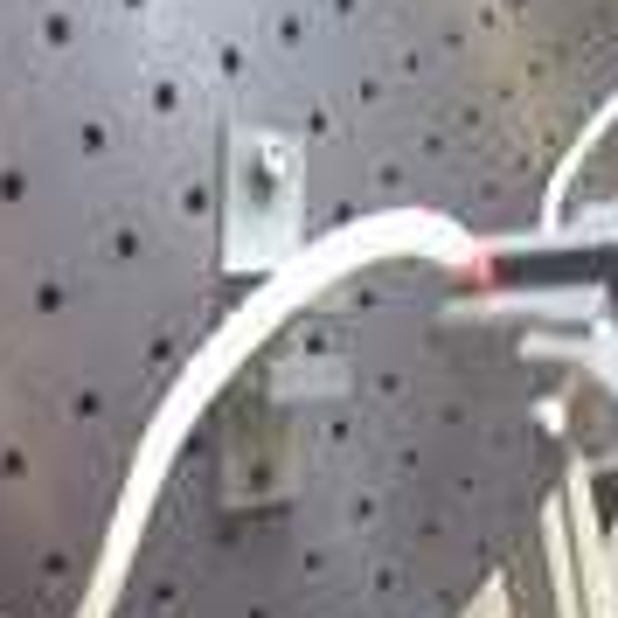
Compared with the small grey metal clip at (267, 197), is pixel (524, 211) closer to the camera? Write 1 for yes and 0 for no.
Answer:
0
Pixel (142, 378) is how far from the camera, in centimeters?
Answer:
about 20.2 cm
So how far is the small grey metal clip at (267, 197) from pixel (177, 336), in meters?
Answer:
about 0.043 m
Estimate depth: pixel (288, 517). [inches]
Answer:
about 9.1 in
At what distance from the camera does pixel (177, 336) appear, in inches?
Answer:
about 8.2 in
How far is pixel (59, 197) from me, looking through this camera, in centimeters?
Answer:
about 18.6 cm
